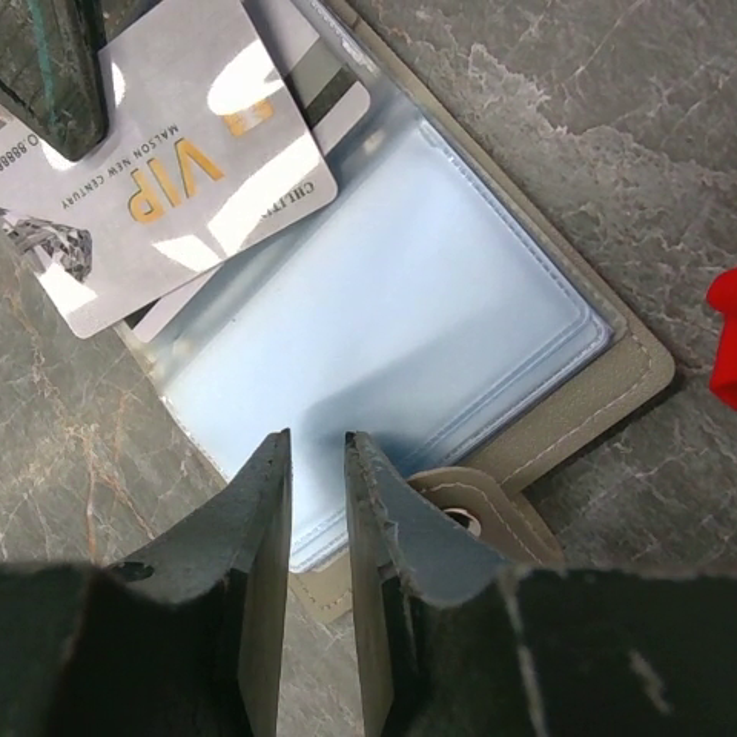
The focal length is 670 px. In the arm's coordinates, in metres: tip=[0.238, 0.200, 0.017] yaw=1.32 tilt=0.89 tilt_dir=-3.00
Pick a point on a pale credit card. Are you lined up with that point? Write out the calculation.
Pale credit card: at (204, 175)
Going straight down, the gripper lands at: (331, 439)
Offset right in the picture ≈ -0.028 m
Offset up in the picture ≈ 0.061 m
Picture right, in the arm's axes = (cos(yaw), sin(yaw)) = (cos(1.32), sin(1.32)) = (0.248, 0.969)
Picture up, in the arm's axes = (-sin(yaw), cos(yaw)) = (-0.969, 0.248)
Move = offset right * picture right + offset up * picture up = -0.028 * (0.248, 0.969) + 0.061 * (-0.969, 0.248) = (-0.066, -0.012) m
Target = tip + move = (0.238, 0.200) + (-0.066, -0.012) = (0.172, 0.188) m
Distance to move = sqrt((-0.066)^2 + (-0.012)^2) = 0.067 m
Lined up (within 0.02 m)? 0.067 >= 0.02, so no
